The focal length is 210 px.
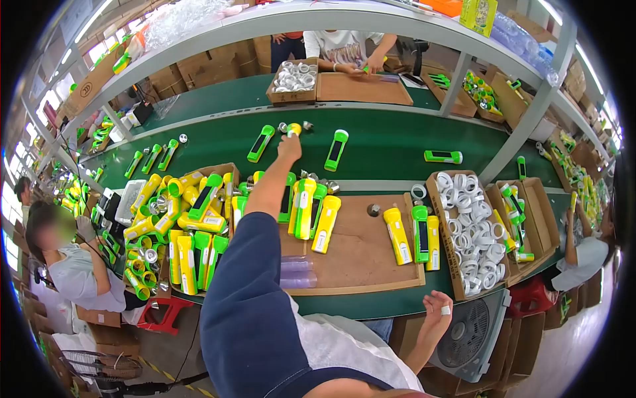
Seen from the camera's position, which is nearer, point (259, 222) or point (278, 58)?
point (259, 222)

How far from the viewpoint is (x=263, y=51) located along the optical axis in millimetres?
1857

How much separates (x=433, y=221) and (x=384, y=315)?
310mm

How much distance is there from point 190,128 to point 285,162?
751 mm

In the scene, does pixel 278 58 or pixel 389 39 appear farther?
pixel 278 58

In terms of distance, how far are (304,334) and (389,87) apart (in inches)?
45.29

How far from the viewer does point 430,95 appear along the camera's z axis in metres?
0.96

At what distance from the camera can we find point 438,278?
0.52 meters

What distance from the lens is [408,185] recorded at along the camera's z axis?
0.66 m

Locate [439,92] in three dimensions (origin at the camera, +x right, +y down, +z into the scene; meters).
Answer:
(0.695, -0.616, 0.907)

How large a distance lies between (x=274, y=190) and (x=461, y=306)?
0.91 metres

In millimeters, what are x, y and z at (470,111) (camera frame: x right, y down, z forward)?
(850, -494, 831)

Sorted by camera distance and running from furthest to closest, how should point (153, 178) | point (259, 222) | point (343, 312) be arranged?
point (153, 178)
point (343, 312)
point (259, 222)

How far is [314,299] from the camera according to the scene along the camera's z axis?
1.615ft

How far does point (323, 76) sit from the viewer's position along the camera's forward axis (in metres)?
1.02

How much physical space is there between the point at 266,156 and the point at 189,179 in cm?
33.7

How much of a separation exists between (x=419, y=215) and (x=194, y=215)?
2.068ft

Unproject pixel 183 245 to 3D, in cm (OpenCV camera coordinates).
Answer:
(-35.4, 12.0, 44.4)

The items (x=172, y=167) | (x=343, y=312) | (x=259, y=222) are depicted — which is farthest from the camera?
(x=172, y=167)

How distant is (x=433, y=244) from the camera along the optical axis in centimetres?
52.4

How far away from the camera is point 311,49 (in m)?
1.06

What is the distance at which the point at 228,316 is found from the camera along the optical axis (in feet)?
0.49

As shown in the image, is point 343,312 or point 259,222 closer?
point 259,222
